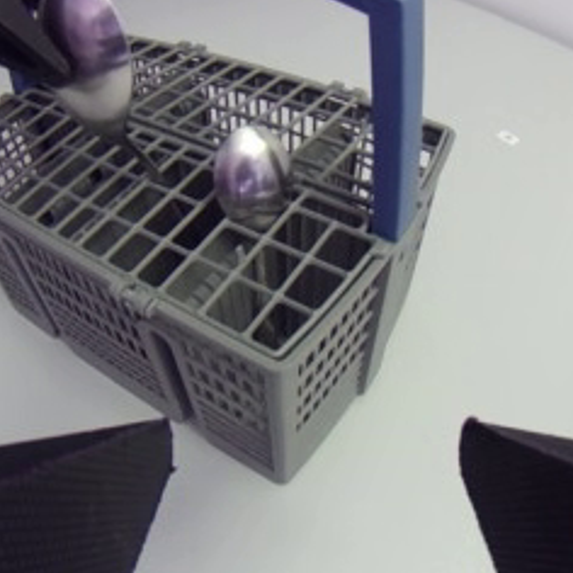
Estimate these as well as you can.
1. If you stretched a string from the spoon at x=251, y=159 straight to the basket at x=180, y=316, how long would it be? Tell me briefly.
About 69 mm, straight-line.
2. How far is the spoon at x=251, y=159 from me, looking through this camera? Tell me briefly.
Looks like 208 mm.
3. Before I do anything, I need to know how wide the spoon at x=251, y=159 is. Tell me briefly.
About 29 mm, judging by the image.
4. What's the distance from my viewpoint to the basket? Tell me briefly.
About 179 mm.
